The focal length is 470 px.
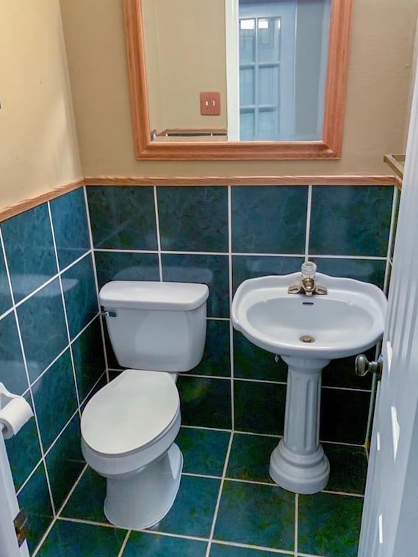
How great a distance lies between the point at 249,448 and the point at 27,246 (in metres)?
1.30

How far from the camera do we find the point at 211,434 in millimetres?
2214

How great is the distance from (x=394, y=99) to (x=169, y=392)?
52.1 inches

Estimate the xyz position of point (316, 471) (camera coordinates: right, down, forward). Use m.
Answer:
(0.43, 0.78, 1.90)

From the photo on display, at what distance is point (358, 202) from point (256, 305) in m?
0.54

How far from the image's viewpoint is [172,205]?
188cm

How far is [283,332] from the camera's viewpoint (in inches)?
71.9

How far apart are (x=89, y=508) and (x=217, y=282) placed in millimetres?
1028

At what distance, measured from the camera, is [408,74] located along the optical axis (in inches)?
61.5

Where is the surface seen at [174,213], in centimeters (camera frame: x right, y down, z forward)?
(-14, -26, 189)

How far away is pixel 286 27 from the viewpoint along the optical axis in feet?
5.25

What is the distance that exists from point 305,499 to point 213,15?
6.05ft

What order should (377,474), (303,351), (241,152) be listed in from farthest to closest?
1. (241,152)
2. (303,351)
3. (377,474)

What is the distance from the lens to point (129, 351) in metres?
1.97

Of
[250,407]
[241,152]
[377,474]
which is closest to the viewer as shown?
[377,474]

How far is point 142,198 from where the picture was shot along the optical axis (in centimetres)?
189

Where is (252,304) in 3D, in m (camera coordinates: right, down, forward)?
(0.17, 0.10, 1.81)

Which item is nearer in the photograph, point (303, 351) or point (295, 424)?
point (303, 351)

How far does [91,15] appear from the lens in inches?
66.3

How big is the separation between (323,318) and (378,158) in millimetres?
616

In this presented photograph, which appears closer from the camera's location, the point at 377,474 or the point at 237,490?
the point at 377,474

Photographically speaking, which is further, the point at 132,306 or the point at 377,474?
the point at 132,306

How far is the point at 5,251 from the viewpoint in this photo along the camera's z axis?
4.69ft
